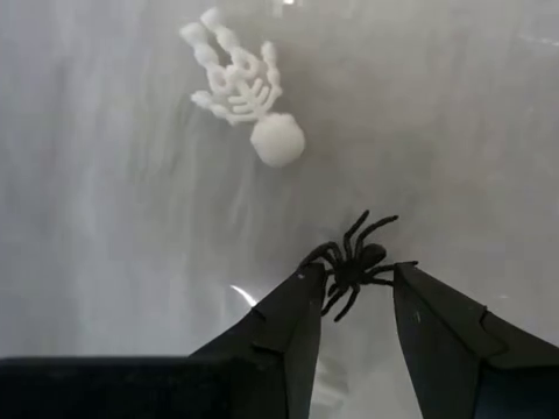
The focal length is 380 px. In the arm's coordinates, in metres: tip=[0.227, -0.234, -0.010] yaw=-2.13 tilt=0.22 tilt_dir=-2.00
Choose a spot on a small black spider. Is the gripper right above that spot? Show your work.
Small black spider: pixel (353, 262)
Where the gripper would land: (357, 279)
Offset right in the image ≈ -0.002 m
Offset up in the image ≈ 0.007 m
Image right, in the arm's axes = (cos(yaw), sin(yaw)) = (cos(-2.13), sin(-2.13)) = (-0.531, -0.848)
Image up, in the arm's axes = (-sin(yaw), cos(yaw)) = (0.848, -0.531)
Move = offset right × image right + offset up × image up = -0.002 × (-0.531, -0.848) + 0.007 × (0.848, -0.531) = (0.007, -0.002) m
New position = tip + move = (0.227, -0.234) + (0.007, -0.002) = (0.234, -0.236) m
Distance to move = √(0.007² + (-0.002)²) = 0.007 m
Lined up (within 0.02 m)? 0.007 < 0.02, so yes
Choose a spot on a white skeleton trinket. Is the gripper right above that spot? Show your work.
White skeleton trinket: pixel (245, 96)
Where the gripper would land: (357, 279)
Offset right in the image ≈ -0.029 m
Offset up in the image ≈ 0.052 m
Image right, in the arm's axes = (cos(yaw), sin(yaw)) = (cos(-2.13), sin(-2.13)) = (-0.531, -0.848)
Image up, in the arm's axes = (-sin(yaw), cos(yaw)) = (0.848, -0.531)
Move = offset right × image right + offset up × image up = -0.029 × (-0.531, -0.848) + 0.052 × (0.848, -0.531) = (0.059, -0.003) m
New position = tip + move = (0.227, -0.234) + (0.059, -0.003) = (0.286, -0.237) m
Distance to move = √(0.059² + (-0.003)²) = 0.059 m
Lined up (within 0.02 m)? 0.059 ≥ 0.02, so no
